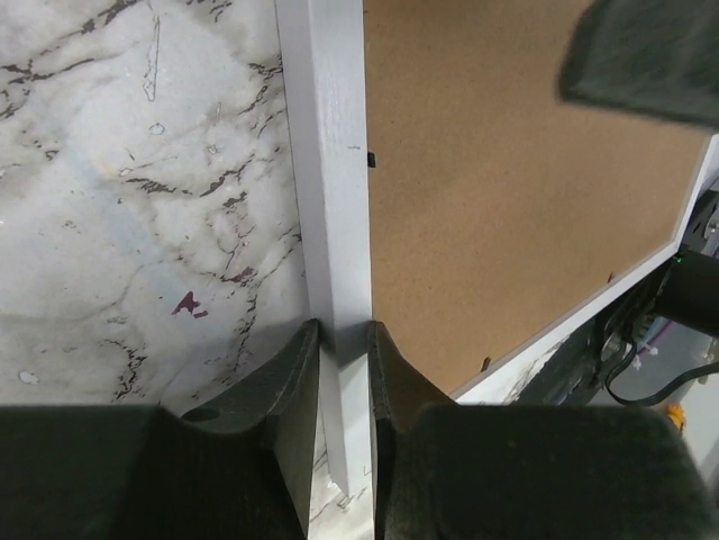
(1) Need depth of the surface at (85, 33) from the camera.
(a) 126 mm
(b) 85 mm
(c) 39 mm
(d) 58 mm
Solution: b
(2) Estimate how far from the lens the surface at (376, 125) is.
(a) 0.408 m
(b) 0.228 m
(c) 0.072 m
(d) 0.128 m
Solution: d
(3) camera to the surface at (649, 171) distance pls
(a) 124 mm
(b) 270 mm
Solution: b
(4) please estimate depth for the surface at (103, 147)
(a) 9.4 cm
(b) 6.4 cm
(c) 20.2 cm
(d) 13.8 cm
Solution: a
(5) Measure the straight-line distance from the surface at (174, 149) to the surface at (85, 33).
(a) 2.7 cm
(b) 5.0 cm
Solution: a
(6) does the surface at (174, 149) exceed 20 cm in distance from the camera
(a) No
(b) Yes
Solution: a
